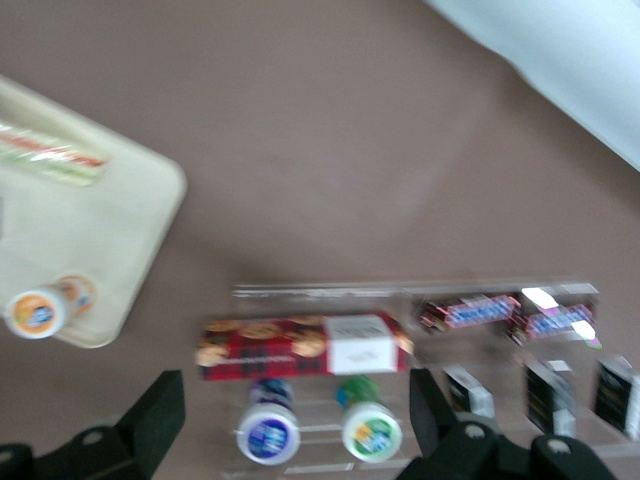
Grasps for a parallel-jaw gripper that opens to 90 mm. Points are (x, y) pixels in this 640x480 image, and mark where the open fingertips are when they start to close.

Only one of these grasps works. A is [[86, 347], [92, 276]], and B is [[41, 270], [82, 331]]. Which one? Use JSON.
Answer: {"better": "B", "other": "slips"}

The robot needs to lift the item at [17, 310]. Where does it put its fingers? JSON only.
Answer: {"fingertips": [[35, 278], [68, 334]]}

